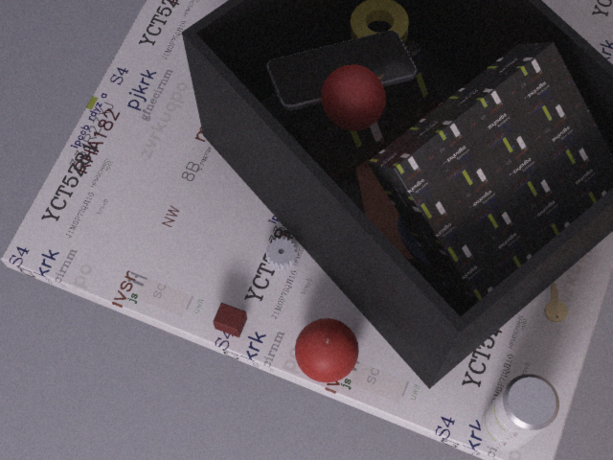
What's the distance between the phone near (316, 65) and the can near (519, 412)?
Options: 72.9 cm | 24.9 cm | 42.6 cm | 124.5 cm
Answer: 42.6 cm
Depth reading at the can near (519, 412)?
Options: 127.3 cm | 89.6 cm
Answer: 89.6 cm
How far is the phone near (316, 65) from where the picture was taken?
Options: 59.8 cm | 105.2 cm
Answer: 105.2 cm
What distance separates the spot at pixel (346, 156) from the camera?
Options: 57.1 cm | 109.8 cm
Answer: 109.8 cm
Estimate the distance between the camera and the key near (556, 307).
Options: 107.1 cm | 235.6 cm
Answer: 107.1 cm
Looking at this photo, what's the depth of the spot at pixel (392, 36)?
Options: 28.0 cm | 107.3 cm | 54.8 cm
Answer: 107.3 cm
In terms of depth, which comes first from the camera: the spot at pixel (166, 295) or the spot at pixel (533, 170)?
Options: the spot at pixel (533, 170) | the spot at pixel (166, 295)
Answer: the spot at pixel (533, 170)
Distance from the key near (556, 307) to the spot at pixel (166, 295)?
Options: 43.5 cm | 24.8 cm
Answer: 43.5 cm
